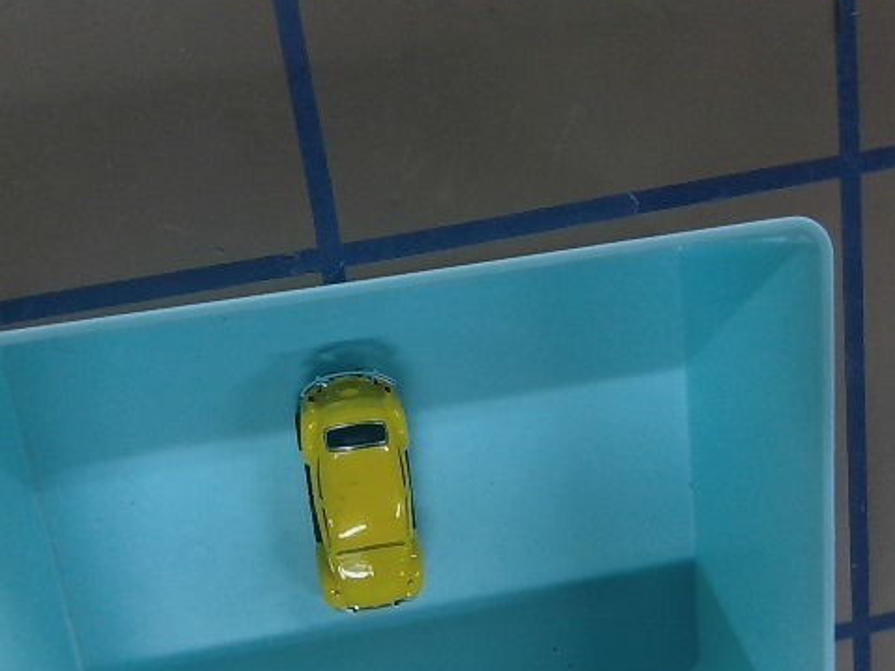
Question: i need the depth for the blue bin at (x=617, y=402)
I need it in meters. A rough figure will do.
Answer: It's about 0.40 meters away.

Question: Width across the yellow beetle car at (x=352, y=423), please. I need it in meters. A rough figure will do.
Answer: About 0.04 meters across.

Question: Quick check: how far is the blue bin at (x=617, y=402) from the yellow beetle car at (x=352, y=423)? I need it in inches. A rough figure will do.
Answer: Just about 5 inches.

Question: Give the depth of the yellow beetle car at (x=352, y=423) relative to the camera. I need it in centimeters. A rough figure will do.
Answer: Looks like 36 centimeters.

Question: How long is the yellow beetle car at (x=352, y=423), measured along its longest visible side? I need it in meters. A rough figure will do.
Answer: Around 0.11 meters, longest side.

